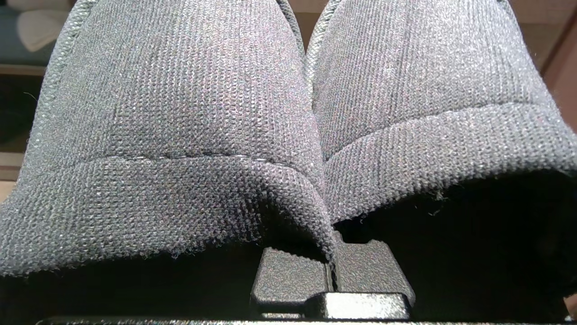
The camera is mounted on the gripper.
Input: How far from the camera would you say the spot at x=50, y=34 is?
(1) 75 cm
(2) 159 cm
Output: 1
